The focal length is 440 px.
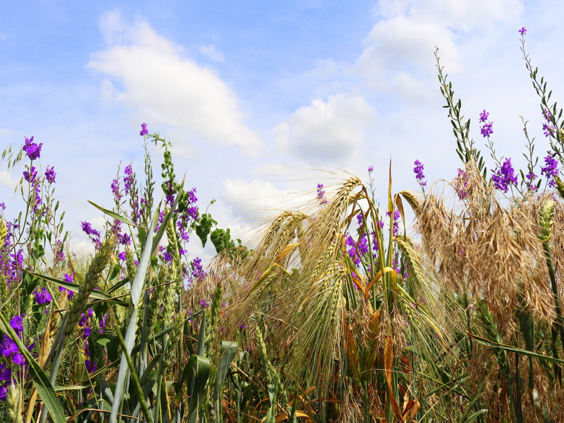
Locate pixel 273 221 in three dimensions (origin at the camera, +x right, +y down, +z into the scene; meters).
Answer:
(-0.04, 0.05, 2.05)

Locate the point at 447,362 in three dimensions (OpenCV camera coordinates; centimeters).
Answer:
(77, 70, 206)

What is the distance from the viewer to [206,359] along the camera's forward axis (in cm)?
114

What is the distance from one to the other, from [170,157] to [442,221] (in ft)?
8.36

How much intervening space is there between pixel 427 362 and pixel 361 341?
291 millimetres

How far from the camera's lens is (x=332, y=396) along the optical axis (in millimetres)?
1836

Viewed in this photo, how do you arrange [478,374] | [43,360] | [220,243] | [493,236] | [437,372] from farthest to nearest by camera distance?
[220,243]
[437,372]
[478,374]
[493,236]
[43,360]

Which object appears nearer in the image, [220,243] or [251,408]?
[251,408]

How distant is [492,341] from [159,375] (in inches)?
37.4

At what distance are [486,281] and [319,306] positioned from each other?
0.52 m

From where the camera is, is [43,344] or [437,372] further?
[437,372]

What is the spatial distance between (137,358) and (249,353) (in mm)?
1330

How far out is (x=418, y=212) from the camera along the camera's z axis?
179 cm

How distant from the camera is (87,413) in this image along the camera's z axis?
1377 millimetres

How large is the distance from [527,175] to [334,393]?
2.63 meters

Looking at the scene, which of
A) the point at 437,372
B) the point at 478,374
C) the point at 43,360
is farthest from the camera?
the point at 437,372

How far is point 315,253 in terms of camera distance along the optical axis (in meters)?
1.55

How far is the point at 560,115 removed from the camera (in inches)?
147

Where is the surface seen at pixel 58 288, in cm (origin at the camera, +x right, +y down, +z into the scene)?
(-104, 36, 204)

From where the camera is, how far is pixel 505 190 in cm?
260

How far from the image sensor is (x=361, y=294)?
1886 millimetres

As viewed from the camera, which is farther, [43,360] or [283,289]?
[283,289]

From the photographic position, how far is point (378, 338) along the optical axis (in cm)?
154
